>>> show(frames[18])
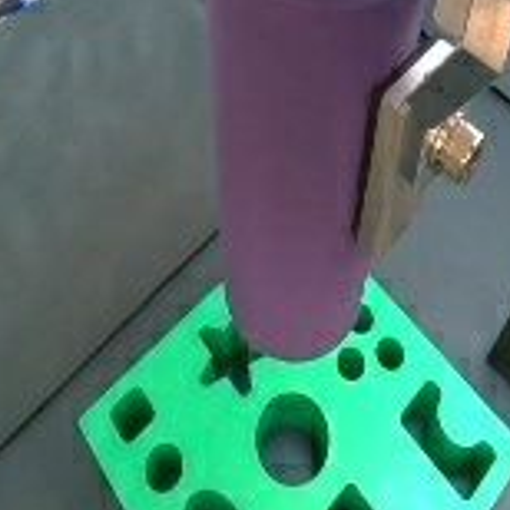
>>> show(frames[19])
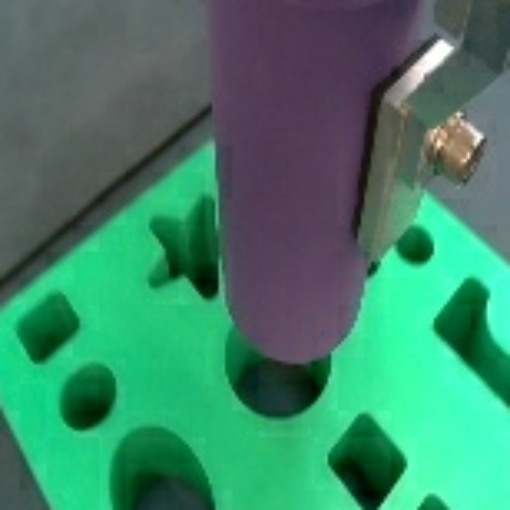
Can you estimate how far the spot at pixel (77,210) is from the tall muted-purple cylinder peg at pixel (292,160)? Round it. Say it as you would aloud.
eleven inches
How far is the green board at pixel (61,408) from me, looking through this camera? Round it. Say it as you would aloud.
ten inches
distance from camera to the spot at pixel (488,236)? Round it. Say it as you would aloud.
fourteen inches
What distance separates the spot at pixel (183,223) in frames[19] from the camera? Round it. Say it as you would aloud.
twelve inches
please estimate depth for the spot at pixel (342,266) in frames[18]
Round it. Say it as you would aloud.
six inches
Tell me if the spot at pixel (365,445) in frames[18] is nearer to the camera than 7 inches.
no
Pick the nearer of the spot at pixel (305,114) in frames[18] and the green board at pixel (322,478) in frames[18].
the spot at pixel (305,114) in frames[18]
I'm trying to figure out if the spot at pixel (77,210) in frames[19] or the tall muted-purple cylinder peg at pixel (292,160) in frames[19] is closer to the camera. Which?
the tall muted-purple cylinder peg at pixel (292,160) in frames[19]
